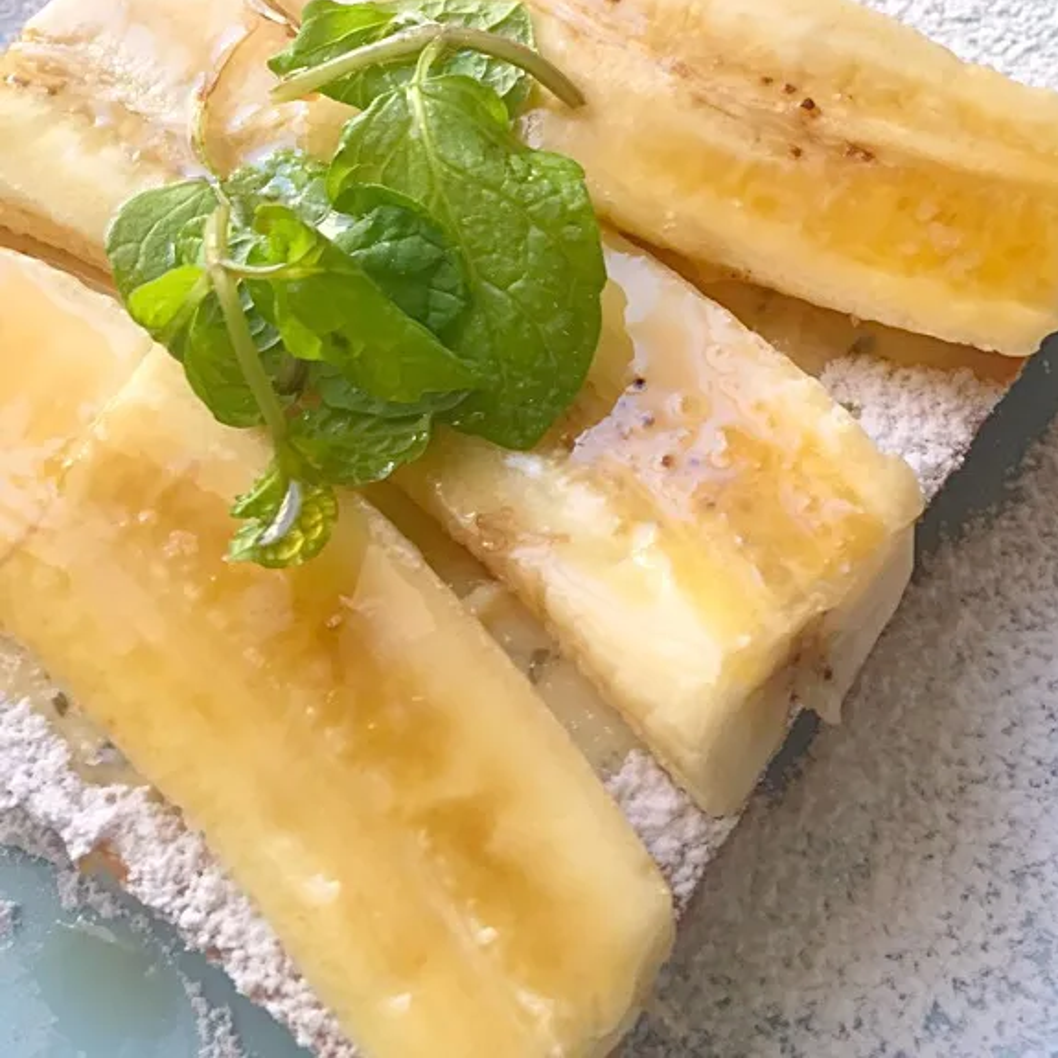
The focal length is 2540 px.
- Find the true width of the mint sprig at pixel (x=378, y=265). (in mm) Just the number.
= 47
- Give me the longest visible dimension of the mint leaf at pixel (x=490, y=240). (in mm) Just the number.
= 37
- i need the depth for the mint sprig at pixel (x=378, y=265)
(in mm) Just the number.
= 259
